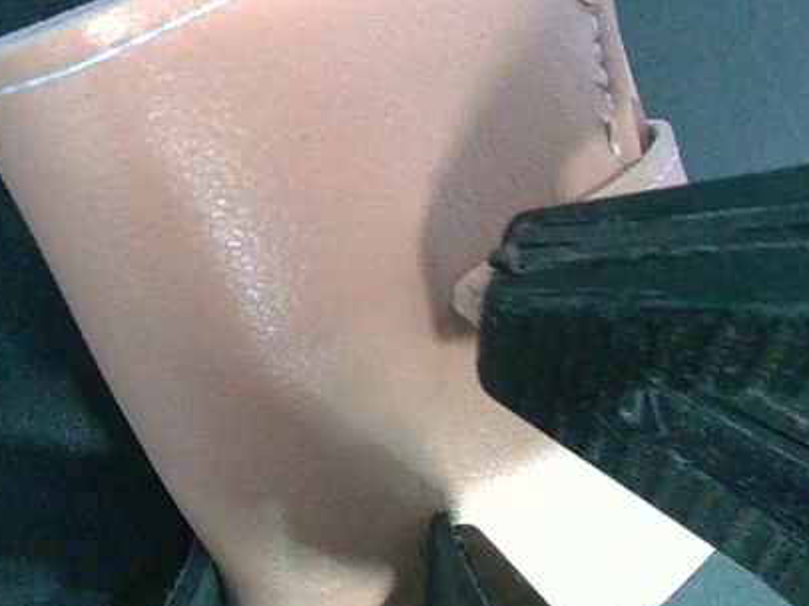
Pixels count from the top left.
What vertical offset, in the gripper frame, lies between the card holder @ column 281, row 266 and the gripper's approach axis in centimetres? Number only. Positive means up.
+4.2
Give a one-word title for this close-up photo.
Closeup
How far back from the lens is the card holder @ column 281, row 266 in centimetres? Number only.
7.2
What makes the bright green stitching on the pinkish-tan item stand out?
The stitching isn't bright green; it is pale or close to the item's own colour.
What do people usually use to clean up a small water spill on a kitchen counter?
A cloth or paper towel
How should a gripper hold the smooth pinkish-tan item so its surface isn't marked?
Gently, with light pressure
